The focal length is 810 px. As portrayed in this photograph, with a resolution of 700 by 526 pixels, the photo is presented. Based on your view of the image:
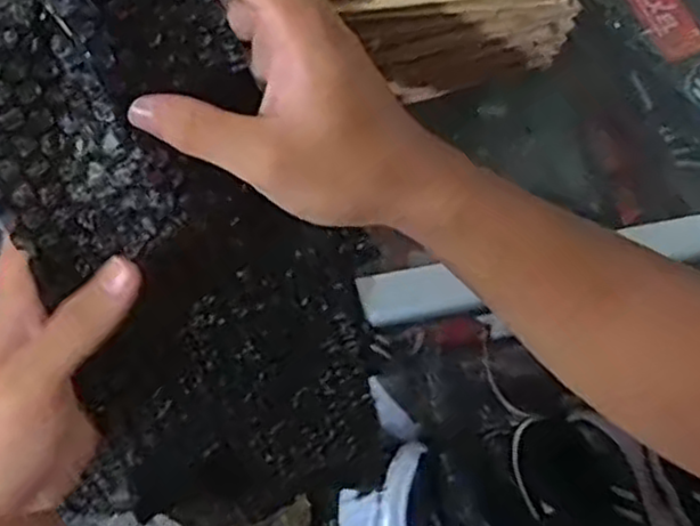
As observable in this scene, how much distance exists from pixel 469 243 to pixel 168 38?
16.1 centimetres

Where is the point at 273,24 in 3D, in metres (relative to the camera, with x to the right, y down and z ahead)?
(-0.030, -0.093, 0.304)

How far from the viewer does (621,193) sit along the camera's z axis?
2.223 feet

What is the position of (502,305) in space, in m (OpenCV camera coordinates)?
(0.071, 0.018, 0.398)

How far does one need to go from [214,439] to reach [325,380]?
0.07m

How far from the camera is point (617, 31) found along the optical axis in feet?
2.24

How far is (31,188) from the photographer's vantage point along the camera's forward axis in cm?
32.5

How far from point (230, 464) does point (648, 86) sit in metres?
0.46

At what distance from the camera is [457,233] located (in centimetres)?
36.1

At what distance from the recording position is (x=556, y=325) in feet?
1.31

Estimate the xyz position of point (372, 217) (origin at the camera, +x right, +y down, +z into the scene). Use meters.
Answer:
(0.009, -0.020, 0.339)

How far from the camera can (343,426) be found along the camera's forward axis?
1.719ft

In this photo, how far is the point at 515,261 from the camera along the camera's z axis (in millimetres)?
379

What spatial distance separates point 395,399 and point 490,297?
839 millimetres

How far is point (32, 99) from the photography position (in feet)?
1.04

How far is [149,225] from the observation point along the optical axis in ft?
1.14
